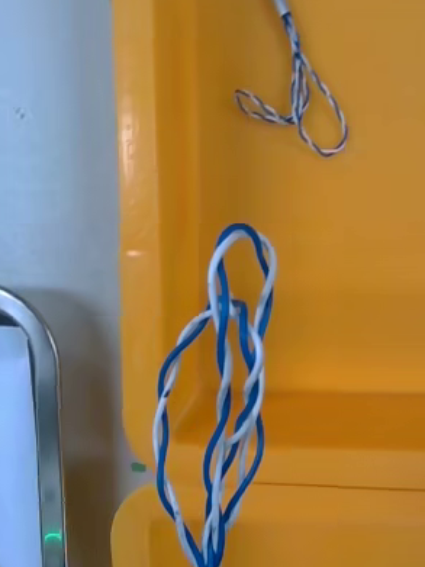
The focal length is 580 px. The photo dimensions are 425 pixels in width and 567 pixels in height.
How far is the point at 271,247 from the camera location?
274 millimetres

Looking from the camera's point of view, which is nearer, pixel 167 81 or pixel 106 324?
pixel 167 81

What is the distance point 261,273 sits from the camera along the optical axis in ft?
0.915

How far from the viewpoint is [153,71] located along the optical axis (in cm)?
21.5

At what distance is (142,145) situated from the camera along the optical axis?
8.56 inches

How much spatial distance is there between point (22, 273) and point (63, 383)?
62 millimetres

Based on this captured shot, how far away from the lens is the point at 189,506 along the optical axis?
0.225m

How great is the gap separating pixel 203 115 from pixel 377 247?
0.103 metres

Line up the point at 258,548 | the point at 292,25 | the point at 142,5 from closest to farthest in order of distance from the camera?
the point at 142,5 < the point at 292,25 < the point at 258,548

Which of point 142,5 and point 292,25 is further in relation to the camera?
point 292,25

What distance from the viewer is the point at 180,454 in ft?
0.736

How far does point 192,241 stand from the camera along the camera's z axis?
0.269m

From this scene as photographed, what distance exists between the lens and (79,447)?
0.995ft

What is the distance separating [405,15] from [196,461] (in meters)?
0.214

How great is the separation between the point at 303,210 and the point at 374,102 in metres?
0.058

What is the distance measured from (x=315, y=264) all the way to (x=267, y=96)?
0.081m

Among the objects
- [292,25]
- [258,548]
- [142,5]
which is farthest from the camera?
[258,548]

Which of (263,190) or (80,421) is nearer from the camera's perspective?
(263,190)

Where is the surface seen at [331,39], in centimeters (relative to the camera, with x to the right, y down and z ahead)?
(5.4, -11.0, 26.5)

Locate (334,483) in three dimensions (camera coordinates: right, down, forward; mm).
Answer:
(47, 78, 218)

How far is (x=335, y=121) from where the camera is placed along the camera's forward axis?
26.7 cm

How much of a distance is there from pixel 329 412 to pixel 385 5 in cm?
18.4

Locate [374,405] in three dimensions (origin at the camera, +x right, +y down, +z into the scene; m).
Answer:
(0.075, 0.057, 0.262)
